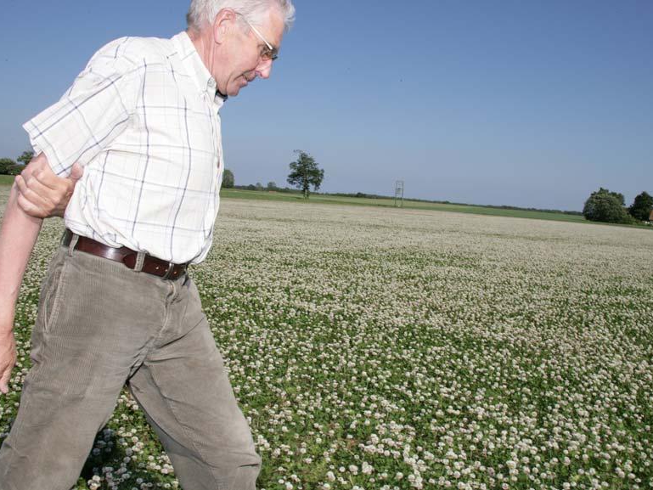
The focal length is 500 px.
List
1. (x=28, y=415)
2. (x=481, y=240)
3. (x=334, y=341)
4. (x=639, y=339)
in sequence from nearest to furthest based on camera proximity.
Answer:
1. (x=28, y=415)
2. (x=334, y=341)
3. (x=639, y=339)
4. (x=481, y=240)

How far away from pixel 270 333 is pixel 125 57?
622cm

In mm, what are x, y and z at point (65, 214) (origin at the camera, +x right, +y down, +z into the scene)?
(-1117, -131, 2175)

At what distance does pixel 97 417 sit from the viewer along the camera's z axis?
2269 millimetres

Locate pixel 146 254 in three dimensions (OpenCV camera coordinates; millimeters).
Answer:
(-790, 41, 2220)

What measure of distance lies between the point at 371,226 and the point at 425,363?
102 ft

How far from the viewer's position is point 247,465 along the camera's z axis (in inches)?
103

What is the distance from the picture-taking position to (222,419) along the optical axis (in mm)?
2570

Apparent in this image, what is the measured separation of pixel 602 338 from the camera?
961cm

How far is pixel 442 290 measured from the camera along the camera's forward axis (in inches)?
516

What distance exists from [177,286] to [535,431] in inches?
182

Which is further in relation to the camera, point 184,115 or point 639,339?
point 639,339

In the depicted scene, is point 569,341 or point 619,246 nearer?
point 569,341

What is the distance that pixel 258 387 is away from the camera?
5.88 m

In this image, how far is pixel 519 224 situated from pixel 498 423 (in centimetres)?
6020

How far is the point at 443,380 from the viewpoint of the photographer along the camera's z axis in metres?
6.68

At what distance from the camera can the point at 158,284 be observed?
2.29 meters

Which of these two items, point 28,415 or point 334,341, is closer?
point 28,415

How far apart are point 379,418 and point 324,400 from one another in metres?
0.67

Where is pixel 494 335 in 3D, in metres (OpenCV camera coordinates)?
(3.06, 1.66, 9.09)

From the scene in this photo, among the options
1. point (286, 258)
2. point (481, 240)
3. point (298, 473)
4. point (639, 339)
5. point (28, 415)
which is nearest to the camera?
point (28, 415)

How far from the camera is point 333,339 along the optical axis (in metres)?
8.02

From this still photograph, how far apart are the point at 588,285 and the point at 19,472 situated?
56.2 feet
